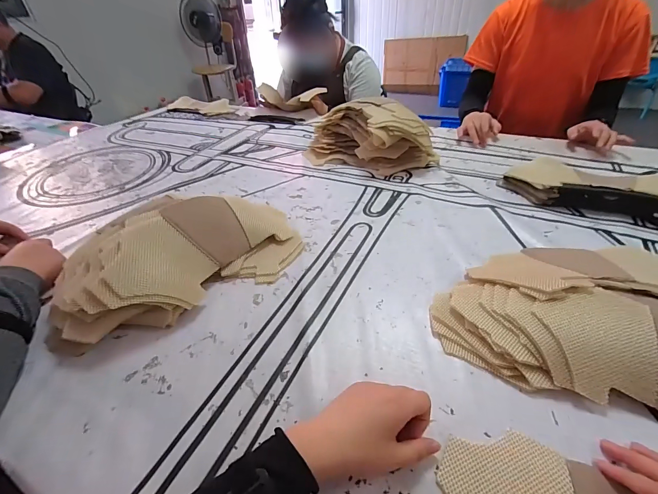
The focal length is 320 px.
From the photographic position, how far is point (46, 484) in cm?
30.9

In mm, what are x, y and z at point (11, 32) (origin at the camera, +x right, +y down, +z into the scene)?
(-1500, -1012, 1507)

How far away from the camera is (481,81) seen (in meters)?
1.15

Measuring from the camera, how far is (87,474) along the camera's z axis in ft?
1.04

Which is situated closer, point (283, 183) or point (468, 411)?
point (468, 411)

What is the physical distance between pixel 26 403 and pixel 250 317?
27.0 cm

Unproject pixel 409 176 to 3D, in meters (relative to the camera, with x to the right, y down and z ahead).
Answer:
(0.196, -0.173, 0.779)

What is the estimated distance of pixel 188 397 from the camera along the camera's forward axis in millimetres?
378

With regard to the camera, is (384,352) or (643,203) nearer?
(384,352)

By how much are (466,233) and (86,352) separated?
621 mm

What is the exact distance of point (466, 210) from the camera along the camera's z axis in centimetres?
64.1

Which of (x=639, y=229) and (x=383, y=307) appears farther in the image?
(x=639, y=229)

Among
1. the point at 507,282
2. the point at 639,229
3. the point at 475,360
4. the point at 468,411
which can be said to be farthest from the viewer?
the point at 639,229

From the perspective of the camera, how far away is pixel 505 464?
30.7 cm

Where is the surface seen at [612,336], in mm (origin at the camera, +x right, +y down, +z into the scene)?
(322, 102, 362)

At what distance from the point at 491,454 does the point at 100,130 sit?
55.11 inches

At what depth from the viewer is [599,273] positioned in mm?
433

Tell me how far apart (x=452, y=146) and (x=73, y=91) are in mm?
1995

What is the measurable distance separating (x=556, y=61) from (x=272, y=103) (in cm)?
95.1

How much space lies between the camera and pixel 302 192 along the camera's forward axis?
2.437ft

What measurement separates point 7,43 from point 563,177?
2314 millimetres

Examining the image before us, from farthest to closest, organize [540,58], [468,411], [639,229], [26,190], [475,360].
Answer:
1. [540,58]
2. [26,190]
3. [639,229]
4. [475,360]
5. [468,411]

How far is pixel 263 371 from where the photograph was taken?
398 millimetres
